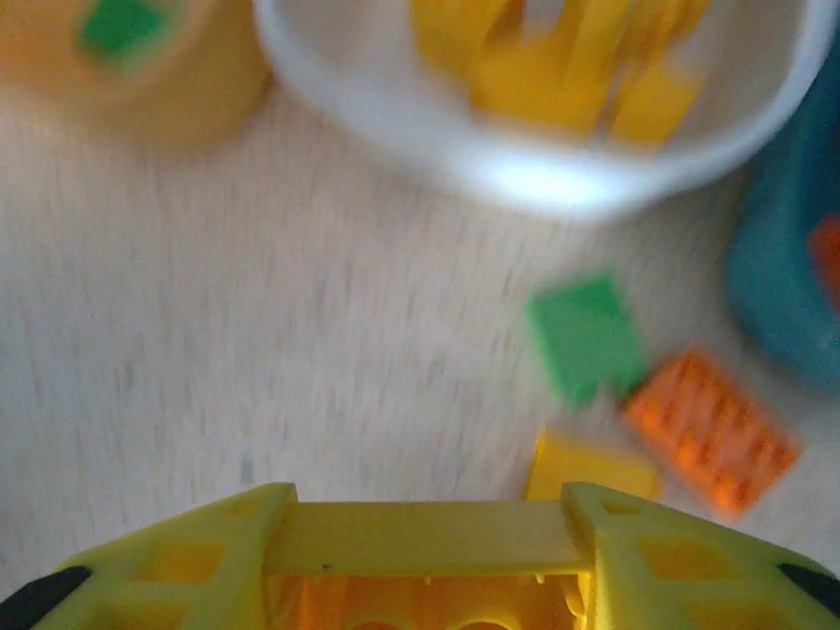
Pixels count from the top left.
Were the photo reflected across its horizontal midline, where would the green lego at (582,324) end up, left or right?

right

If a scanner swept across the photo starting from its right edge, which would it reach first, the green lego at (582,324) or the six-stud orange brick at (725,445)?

the six-stud orange brick

